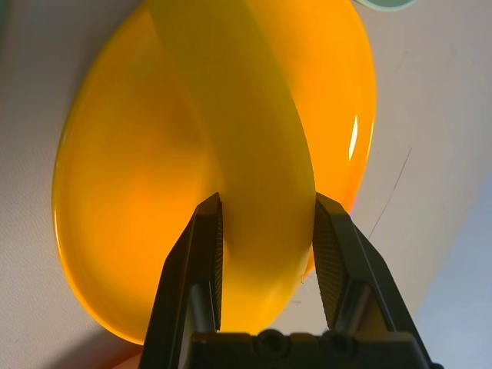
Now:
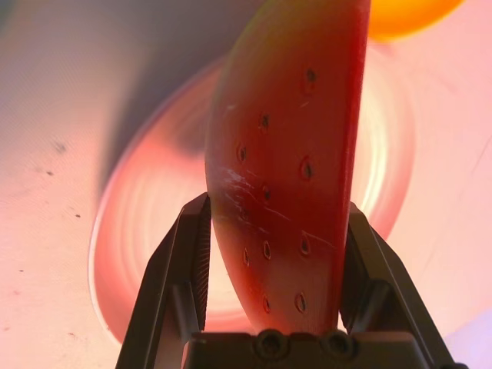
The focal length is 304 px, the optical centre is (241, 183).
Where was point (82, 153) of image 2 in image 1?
out of view
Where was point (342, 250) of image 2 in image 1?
on the gripper
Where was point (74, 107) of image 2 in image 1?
out of view
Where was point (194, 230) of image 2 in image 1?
on the gripper
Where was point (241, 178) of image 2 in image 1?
moved
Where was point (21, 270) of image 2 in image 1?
out of view
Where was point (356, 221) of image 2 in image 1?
on the gripper
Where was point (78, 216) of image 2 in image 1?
out of view
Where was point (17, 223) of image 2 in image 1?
out of view
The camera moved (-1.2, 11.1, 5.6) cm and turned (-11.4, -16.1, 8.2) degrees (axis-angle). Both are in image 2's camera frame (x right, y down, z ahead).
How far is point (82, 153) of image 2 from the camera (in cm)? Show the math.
Same point in image 1: out of view, so can't triangulate
Depth by eye ≈ 11.9 cm
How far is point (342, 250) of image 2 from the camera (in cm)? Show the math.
Same point in image 1: it moves with the camera, so can't triangulate
Depth by eye ≈ 7.6 cm
